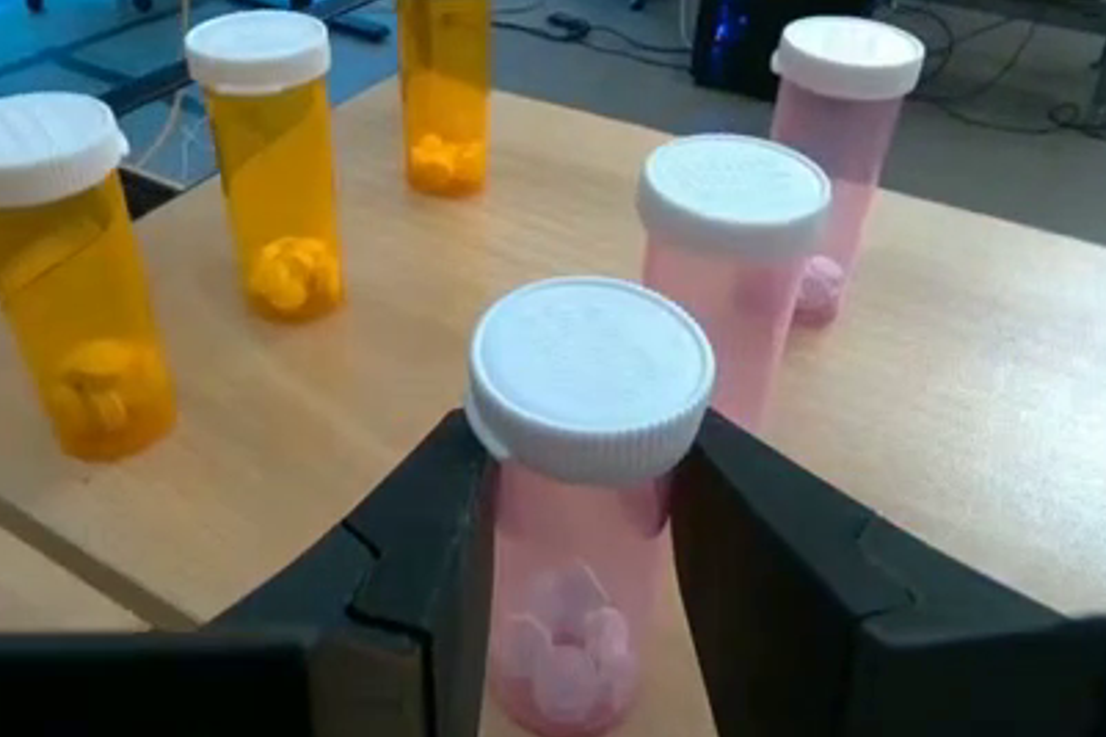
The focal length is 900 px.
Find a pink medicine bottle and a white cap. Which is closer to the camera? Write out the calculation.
Pink medicine bottle: at (735, 194), depth: about 12.6 cm
White cap: at (591, 354), depth: about 8.7 cm
Depths: 8.7 < 12.6
Answer: white cap
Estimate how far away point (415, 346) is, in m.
0.190
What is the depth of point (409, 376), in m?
0.182
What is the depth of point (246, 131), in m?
0.180
